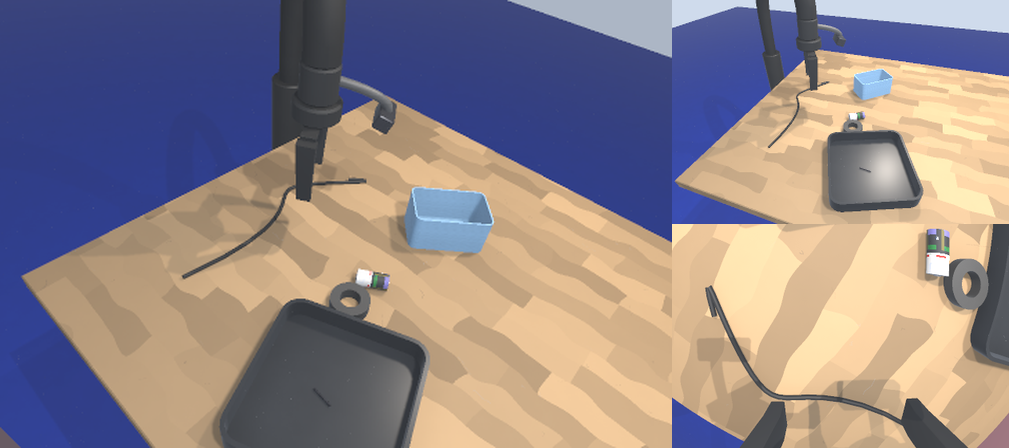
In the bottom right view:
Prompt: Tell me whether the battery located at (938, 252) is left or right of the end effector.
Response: Right

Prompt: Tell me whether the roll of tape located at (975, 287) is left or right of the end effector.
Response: Right

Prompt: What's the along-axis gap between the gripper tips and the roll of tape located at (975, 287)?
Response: Approx. 9.0 cm

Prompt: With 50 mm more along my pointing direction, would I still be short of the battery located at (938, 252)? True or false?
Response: True

